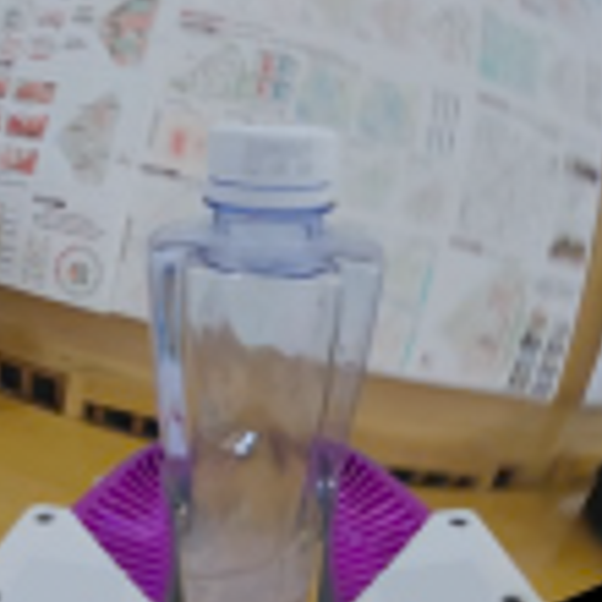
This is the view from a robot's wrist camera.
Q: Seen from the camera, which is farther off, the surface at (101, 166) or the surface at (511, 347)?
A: the surface at (511, 347)
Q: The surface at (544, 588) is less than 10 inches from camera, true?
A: no
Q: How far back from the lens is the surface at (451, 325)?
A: 31.1 inches
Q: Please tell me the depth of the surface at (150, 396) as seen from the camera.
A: 30.3 inches
